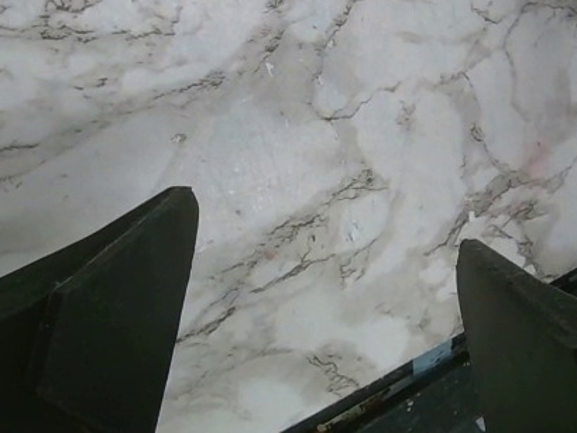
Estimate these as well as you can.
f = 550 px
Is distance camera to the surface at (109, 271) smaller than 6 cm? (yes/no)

no

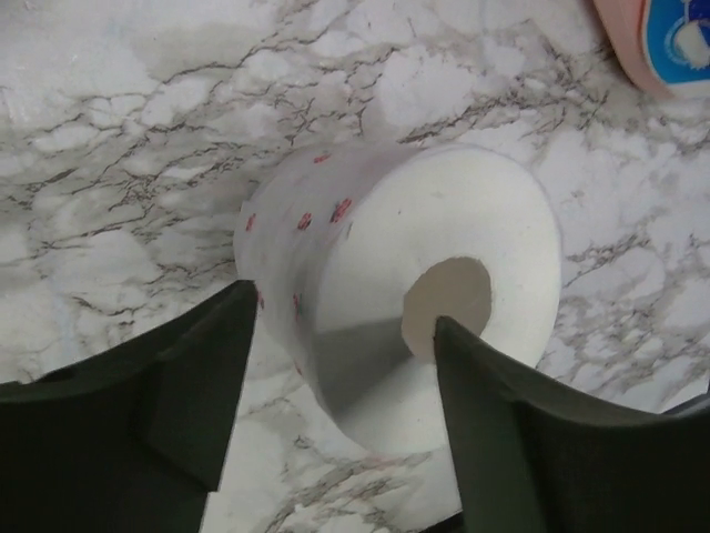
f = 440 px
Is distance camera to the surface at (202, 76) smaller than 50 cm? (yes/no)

yes

